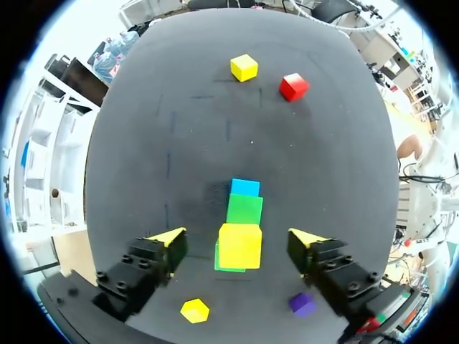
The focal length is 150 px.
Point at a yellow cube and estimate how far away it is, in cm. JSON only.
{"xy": [244, 67], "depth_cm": 17.9}
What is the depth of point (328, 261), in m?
0.060
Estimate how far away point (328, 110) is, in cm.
20.4
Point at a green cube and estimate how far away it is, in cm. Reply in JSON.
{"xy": [244, 208], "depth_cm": 13.2}
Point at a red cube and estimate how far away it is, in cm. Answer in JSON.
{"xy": [294, 86], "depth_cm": 17.5}
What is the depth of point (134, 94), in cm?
21.1
